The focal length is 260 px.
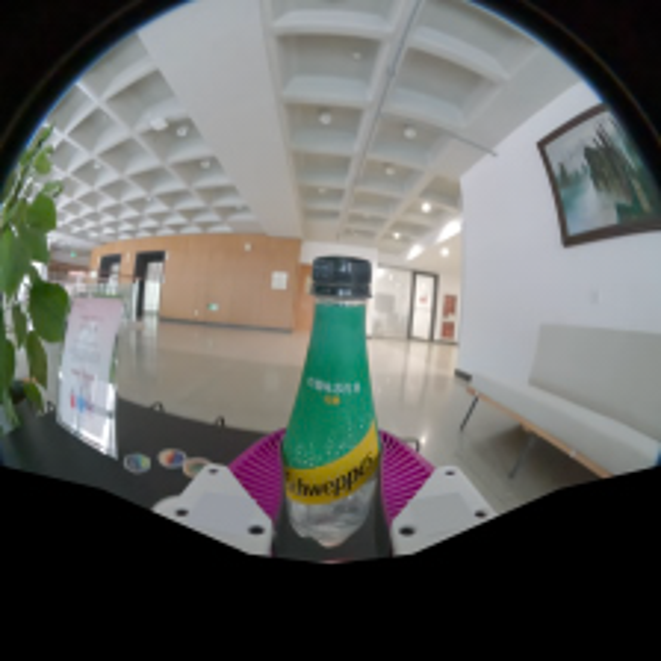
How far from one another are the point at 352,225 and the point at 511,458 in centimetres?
610.4

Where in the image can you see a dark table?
[119,473]

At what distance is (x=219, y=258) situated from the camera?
23.569 feet

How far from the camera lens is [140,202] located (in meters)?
4.63

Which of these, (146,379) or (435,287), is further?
(435,287)

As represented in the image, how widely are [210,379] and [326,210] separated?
487.3cm

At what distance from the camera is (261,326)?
7378 millimetres

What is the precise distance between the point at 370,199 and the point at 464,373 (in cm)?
393.9

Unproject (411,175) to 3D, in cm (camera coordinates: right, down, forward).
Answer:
(136.9, -261.5, 365.6)

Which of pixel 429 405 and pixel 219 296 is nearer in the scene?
pixel 429 405

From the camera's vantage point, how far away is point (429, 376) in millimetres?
3211

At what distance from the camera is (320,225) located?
6320 mm

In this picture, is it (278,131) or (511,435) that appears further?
(278,131)

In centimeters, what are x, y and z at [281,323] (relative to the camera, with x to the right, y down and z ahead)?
(-142.8, -19.6, 743.8)

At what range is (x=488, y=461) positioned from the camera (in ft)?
3.41

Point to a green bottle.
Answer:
(334, 414)

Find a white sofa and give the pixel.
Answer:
(591, 399)

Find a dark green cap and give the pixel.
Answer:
(340,278)

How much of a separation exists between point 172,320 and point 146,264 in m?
2.38

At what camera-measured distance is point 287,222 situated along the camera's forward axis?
5885mm

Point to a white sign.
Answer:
(92, 355)

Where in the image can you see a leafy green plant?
(25, 281)

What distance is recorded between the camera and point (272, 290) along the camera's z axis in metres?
7.38
